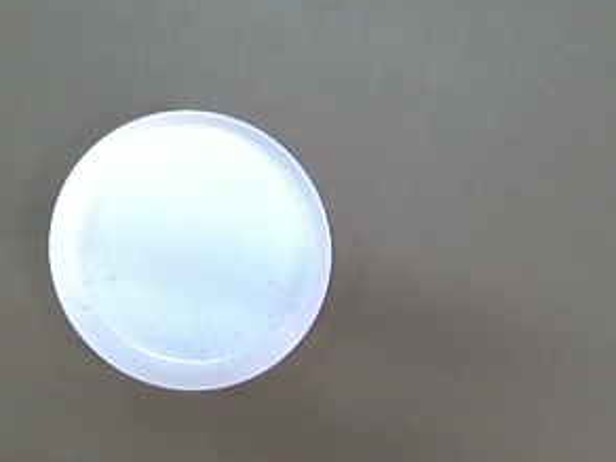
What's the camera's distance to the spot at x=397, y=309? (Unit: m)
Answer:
0.552 metres.
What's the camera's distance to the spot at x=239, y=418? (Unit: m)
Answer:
0.561 metres.
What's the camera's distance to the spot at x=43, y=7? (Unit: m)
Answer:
0.526 metres.
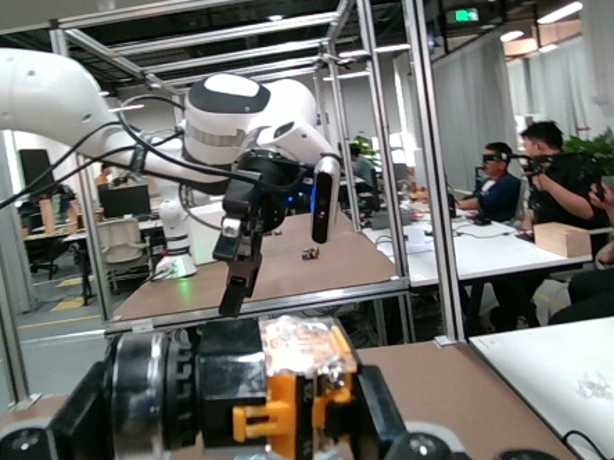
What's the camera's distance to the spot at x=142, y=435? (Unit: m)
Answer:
0.132 metres.
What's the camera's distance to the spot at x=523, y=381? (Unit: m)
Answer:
1.191 metres.
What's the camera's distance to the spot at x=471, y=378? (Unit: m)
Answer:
1.237 metres.
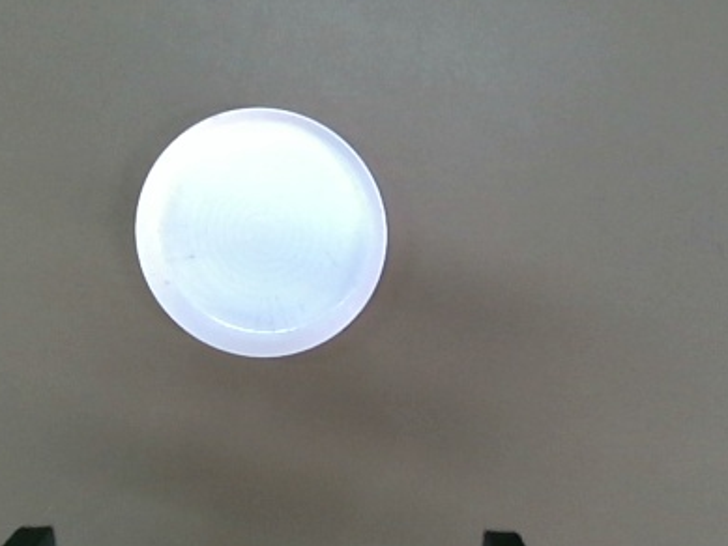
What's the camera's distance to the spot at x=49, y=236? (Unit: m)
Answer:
0.542 metres.
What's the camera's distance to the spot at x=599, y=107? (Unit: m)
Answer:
0.528 metres.
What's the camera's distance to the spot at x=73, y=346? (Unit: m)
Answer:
0.560 metres.
